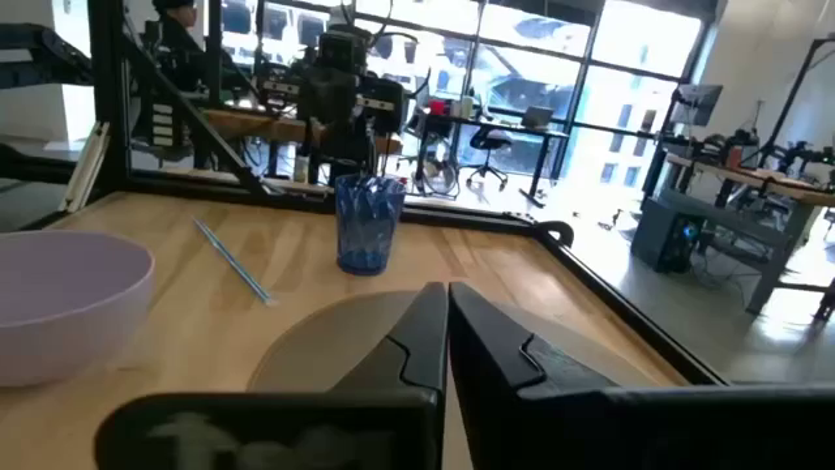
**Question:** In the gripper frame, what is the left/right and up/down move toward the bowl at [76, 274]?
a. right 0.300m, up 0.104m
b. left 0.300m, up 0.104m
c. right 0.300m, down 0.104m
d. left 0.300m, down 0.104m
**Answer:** d

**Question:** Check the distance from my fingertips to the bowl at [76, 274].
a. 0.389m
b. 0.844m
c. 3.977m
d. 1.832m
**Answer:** a

